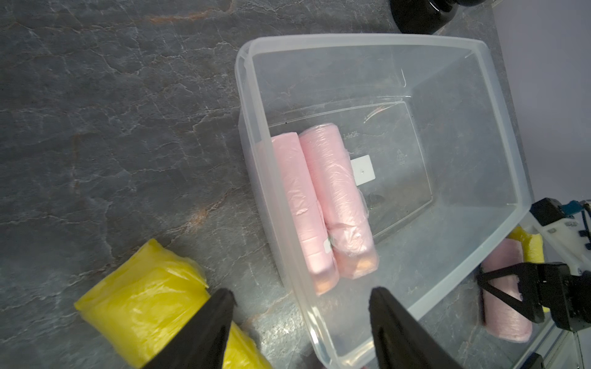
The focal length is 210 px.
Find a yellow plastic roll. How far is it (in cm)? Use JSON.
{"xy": [144, 301], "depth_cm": 12.2}
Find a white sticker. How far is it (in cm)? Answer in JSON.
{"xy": [364, 174], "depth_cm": 26.2}
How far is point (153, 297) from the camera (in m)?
0.124
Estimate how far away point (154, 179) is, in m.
0.170
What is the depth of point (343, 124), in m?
0.257
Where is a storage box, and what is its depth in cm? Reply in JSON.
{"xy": [409, 94], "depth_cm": 30.9}
